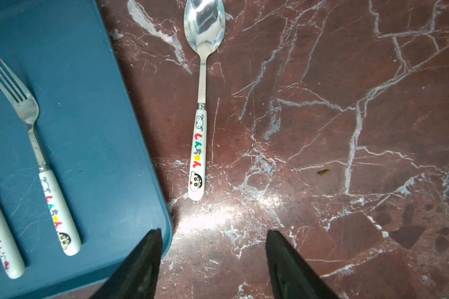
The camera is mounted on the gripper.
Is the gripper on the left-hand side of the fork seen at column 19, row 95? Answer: No
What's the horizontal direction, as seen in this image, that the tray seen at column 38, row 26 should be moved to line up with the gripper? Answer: Right
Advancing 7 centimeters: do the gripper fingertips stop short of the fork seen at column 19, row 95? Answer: Yes
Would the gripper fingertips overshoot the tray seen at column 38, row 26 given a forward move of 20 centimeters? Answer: Yes
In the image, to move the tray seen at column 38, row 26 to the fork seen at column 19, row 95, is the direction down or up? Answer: Down
